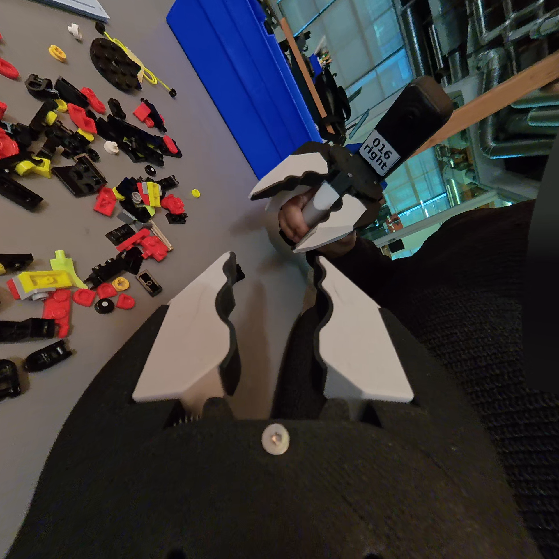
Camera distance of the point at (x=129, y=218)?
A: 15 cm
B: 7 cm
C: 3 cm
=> A
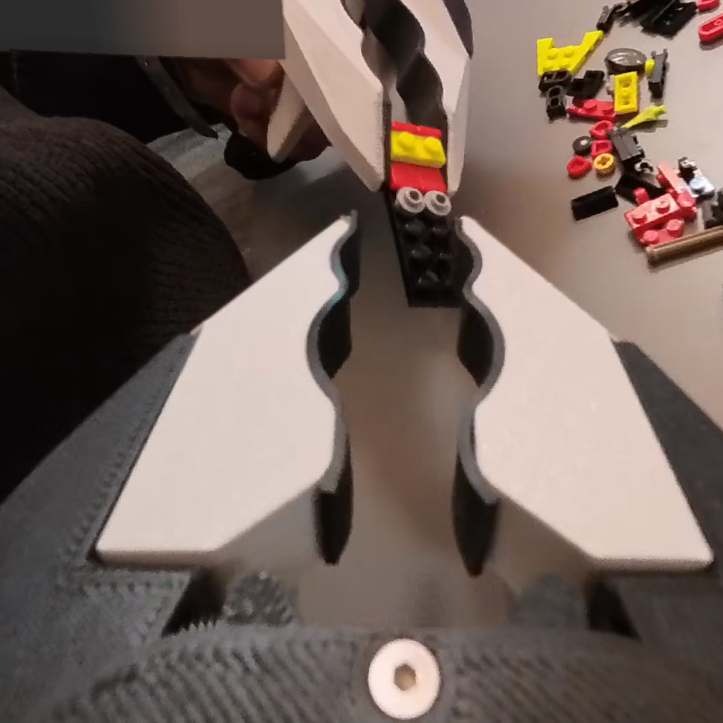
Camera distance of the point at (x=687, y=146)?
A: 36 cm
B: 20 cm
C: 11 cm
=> B
